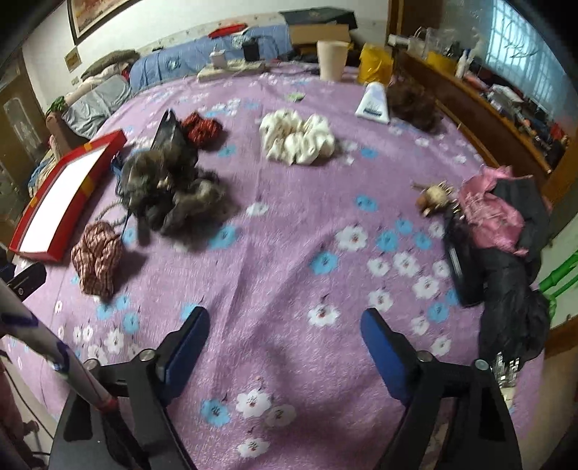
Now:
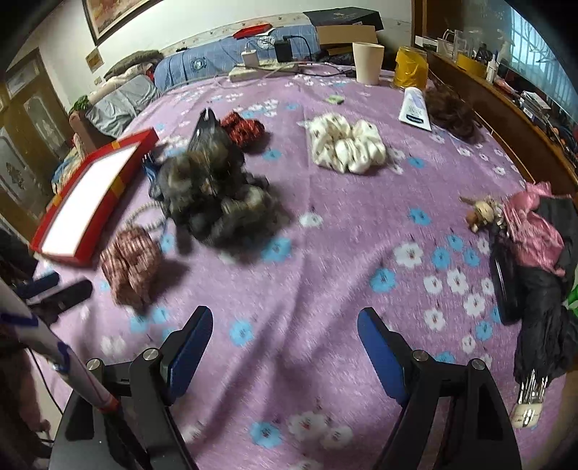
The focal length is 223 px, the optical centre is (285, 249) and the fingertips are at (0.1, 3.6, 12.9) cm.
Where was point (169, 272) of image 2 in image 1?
[130, 262]
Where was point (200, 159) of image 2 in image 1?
[156, 157]
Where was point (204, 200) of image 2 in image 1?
[159, 194]
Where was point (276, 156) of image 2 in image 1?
[231, 152]
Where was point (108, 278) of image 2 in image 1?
[78, 272]
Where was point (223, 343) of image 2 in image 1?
[175, 325]
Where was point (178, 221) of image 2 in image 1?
[136, 214]
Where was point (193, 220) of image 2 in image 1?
[149, 212]
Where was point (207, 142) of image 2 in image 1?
[163, 141]
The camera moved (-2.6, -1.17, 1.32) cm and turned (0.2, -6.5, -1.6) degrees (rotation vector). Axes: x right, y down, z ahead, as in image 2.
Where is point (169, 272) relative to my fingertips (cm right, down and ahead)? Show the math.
Match in image 1: (130, 262)
Lens distortion: significant, but it mostly cancels in the depth
Corrected for the turn = (130, 262) rotated by (-0.2, 6.5, 1.6) degrees = (165, 258)
Disparity in y = 258 - 272 = -14 px
Pixels from centre = 258 - 249 = 9 px
Depth = (focal length · move down - pixels from centre · move ahead) / disparity = (223 · (-1.17) - 9 · 1.32) / (-14) = (-260.91 - 11.88) / (-14) = -272.79 / (-14) = 19.5 cm
Right of the camera ≈ -11.2 cm
Down from the camera ≈ 2.2 cm
Offset = (right, down, depth) - fingertips = (-11.2, 2.2, 19.5) - (0.1, 3.6, 12.9) = (-11.3, -1.4, 6.6) cm
Between the fingers? no
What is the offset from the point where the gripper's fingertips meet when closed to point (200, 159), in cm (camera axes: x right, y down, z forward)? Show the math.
Match in image 1: (156, 157)
Lens distortion: too large to triangulate
Estimated depth ≈ 16.8 cm
Right of the camera ≈ -7.2 cm
Down from the camera ≈ -7.6 cm
Offset = (right, down, depth) - fingertips = (-7.2, -7.6, 16.8) - (0.1, 3.6, 12.9) = (-7.3, -11.2, 3.9) cm
Between the fingers? no
